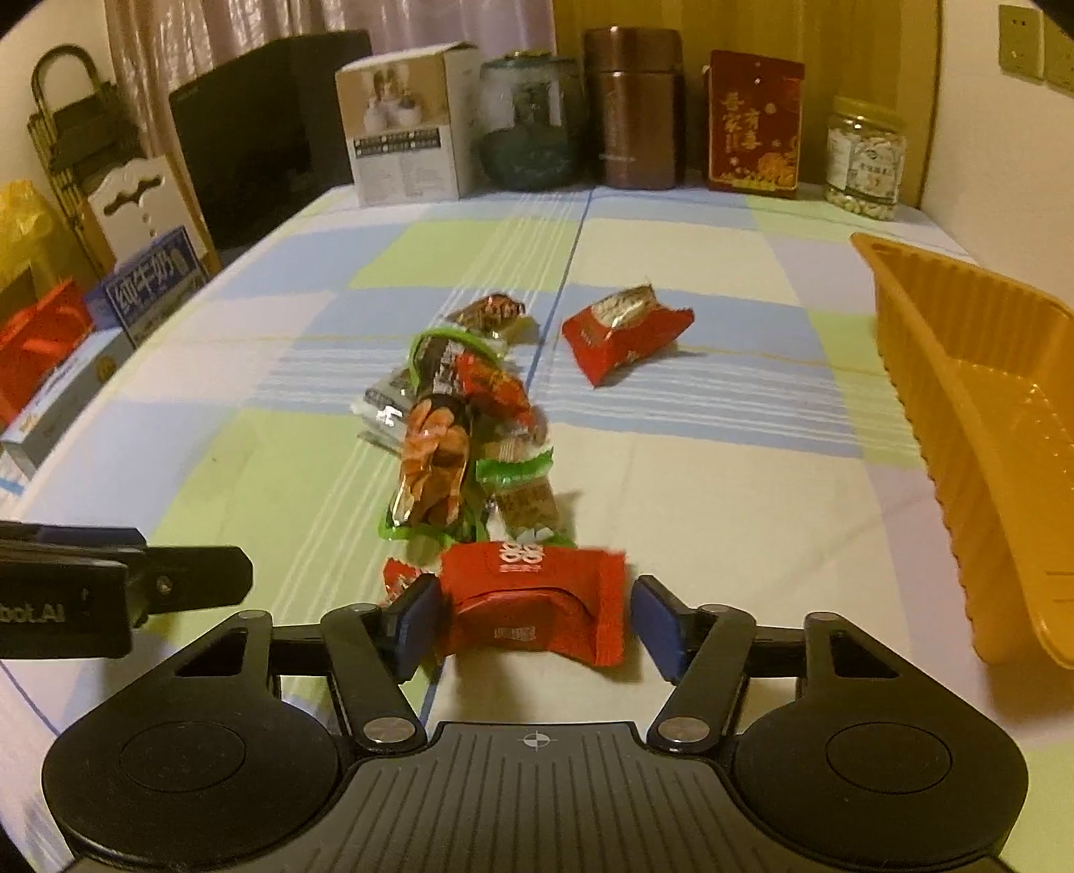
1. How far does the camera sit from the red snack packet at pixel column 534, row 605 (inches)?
5.9
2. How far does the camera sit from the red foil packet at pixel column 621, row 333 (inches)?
9.9
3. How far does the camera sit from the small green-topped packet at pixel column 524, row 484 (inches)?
7.4
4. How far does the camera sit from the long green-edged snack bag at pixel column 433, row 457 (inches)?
7.8
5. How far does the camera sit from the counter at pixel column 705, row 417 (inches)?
9.3
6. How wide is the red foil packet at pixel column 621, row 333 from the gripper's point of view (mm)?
40
